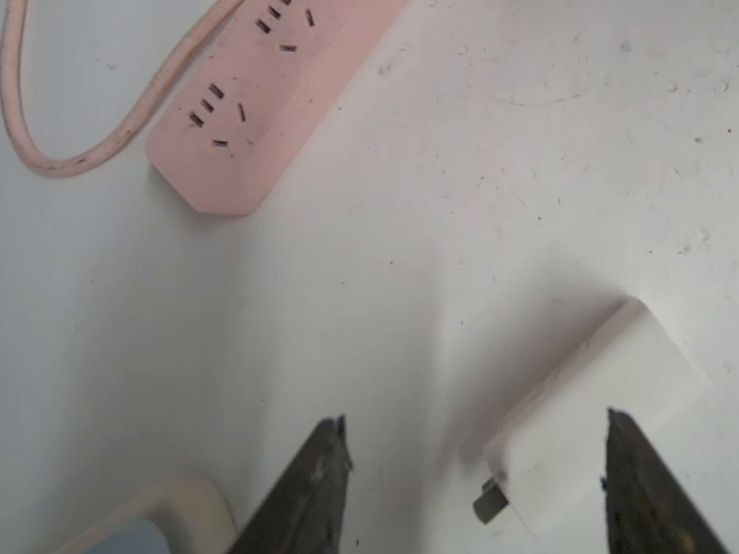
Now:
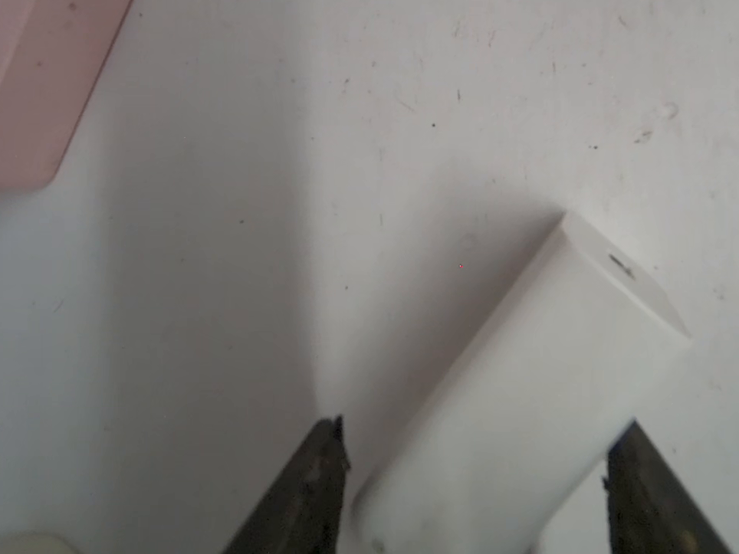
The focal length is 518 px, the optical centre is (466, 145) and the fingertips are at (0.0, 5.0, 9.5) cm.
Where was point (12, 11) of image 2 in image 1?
[279, 101]
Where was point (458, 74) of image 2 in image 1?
[560, 186]
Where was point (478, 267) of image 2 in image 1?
[560, 323]
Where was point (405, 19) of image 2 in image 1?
[527, 143]
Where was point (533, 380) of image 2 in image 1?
[588, 410]
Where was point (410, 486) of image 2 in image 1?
[526, 443]
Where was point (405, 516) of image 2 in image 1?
[523, 459]
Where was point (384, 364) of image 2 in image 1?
[482, 382]
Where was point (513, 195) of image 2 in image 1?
[590, 275]
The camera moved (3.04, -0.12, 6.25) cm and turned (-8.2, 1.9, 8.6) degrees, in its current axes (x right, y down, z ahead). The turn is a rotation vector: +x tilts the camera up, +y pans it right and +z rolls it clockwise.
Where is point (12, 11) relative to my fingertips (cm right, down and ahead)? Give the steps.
Match in image 1: (279, 101)
Lens distortion: small
With the camera's turn undone = (279, 101) rotated by (8.2, -1.9, -8.6) degrees = (245, 55)
Parallax in x = 245 - 12 = 233 px
Pixels from centre = 245 - 466 = -221 px
Depth = (focal length · move right - pixels from centre · move ahead) / parallax = (518 · 3.04 - (-221) · 6.25) / 233 = (1574.72 - (-1381.25)) / 233 = 2955.97 / 233 = 12.7 cm
Right of the camera ≈ -11.1 cm
Down from the camera ≈ -3.1 cm
From the fingertips = (right, down, depth) - fingertips = (-11.1, -3.1, 12.7) - (0.0, 5.0, 9.5) = (-11.1, -8.1, 3.2) cm
Would the fingertips close on that exact spot? no
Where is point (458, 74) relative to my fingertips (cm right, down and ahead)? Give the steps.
Match in image 1: (560, 186)
Lens distortion: small
With the camera's turn undone = (560, 186) rotated by (8.2, -1.9, -8.6) degrees = (542, 99)
Parallax in x = 542 - 458 = 84 px
Pixels from centre = 542 - 466 = 76 px
Depth = (focal length · move right - pixels from centre · move ahead) / parallax = (518 · 3.04 - 76 · 6.25) / 84 = (1574.72 - 475) / 84 = 1099.72 / 84 = 13.1 cm
Right of the camera = (x - centre x) · depth / focal length = (458 - 466) · 13.1 / 518 = -0.2 cm
Down from the camera = (y - centre y) · depth / focal length = (74 - 145) · 13.1 / 518 = -1.8 cm
From the fingertips = (right, down, depth) - fingertips = (-0.2, -1.8, 13.1) - (0.0, 5.0, 9.5) = (-0.2, -6.8, 3.6) cm
Would the fingertips close on that exact spot? no
